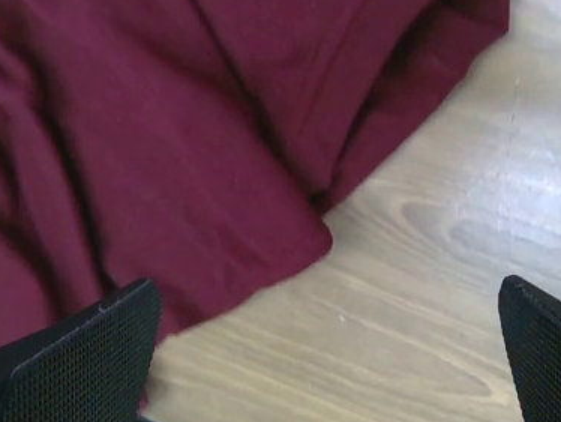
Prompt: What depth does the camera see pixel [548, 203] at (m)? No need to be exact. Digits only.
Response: 0.24

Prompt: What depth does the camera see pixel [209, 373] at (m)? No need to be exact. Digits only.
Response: 0.33

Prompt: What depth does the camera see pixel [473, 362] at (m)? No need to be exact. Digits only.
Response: 0.28

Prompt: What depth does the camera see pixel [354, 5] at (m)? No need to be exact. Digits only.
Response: 0.23

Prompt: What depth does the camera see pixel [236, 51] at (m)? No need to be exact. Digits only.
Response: 0.26

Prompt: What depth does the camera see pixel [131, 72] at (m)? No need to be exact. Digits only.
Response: 0.26

